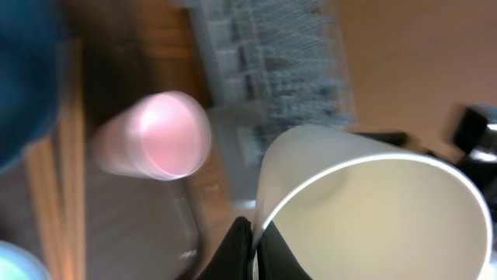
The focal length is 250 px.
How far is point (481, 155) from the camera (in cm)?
21.4
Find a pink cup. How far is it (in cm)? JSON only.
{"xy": [152, 142], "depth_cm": 21.2}
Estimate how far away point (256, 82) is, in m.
0.335
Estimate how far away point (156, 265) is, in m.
0.287
